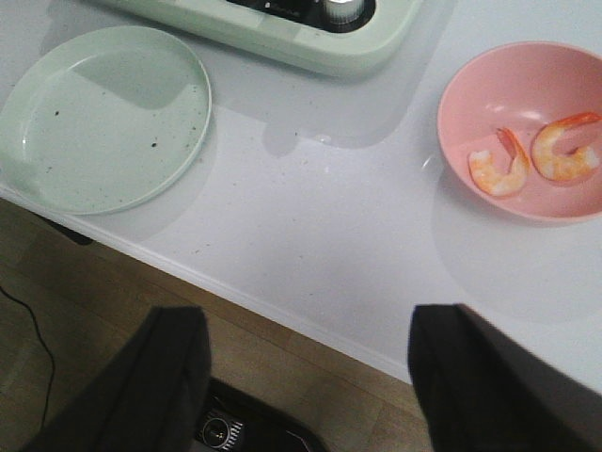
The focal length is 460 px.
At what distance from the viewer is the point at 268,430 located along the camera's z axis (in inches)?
35.71

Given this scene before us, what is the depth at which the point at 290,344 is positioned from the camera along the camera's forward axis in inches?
42.45

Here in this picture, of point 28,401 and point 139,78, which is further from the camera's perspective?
point 28,401

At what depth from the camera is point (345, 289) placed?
0.33 m

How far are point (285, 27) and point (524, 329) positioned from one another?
27.3 cm

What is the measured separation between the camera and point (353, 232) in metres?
0.35

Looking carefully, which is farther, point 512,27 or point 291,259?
point 512,27

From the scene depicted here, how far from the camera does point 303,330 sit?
1.071ft

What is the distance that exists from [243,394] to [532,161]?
2.854 ft

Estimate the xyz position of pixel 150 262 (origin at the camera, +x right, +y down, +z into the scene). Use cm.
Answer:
(-11.4, 3.6, 35.9)

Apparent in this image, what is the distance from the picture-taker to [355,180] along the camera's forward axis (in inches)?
14.39

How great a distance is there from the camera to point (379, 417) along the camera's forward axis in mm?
998

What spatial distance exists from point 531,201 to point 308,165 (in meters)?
0.17

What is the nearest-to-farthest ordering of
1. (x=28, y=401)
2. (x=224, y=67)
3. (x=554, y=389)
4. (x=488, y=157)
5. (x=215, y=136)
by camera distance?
(x=554, y=389) < (x=488, y=157) < (x=215, y=136) < (x=224, y=67) < (x=28, y=401)

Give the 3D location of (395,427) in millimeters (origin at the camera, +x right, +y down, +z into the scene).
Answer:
(206, 449, 986)

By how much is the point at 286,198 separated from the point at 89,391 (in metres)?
0.29

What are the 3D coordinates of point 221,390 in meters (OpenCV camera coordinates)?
(-0.167, 0.382, 1.017)

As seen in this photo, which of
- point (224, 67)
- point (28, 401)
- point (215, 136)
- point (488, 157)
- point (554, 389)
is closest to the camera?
point (554, 389)

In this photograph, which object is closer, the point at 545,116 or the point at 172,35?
the point at 545,116

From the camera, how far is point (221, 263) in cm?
35.1

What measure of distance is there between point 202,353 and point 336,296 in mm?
235

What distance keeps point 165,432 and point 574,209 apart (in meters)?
0.32

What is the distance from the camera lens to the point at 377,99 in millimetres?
390
